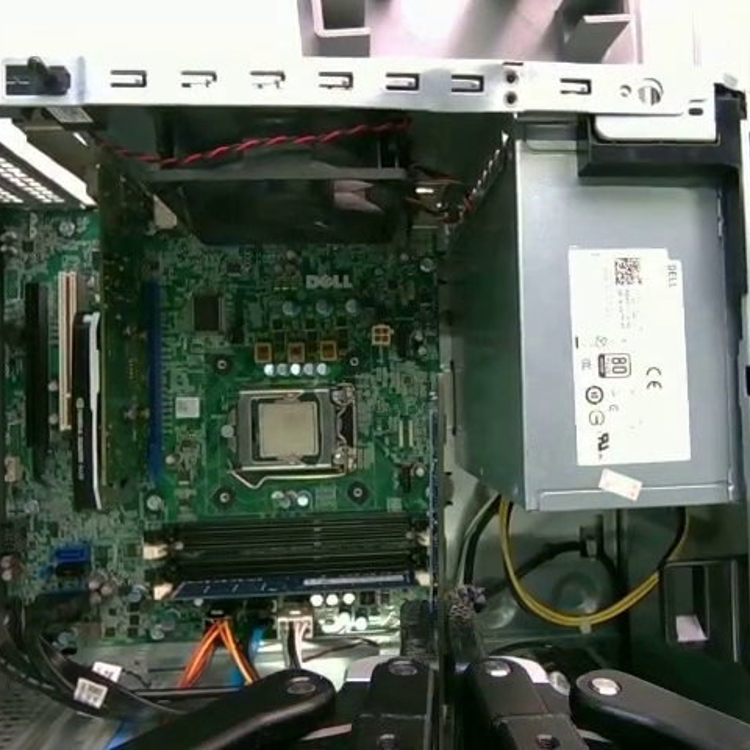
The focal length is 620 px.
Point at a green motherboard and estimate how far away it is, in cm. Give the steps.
Pixel: (264, 374)
Edges: (6, 407), (435, 409)
Size in the image = sqrt((435 - 6)^2 + (409 - 407)^2) = 429 px
Actual size ≈ 24.0 cm
Distance = focal length * actual size / size in the image = 620 * 24.0 / 429 = 34.7 cm
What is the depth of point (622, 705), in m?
0.099
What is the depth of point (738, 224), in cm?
22.1
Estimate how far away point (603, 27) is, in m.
0.350
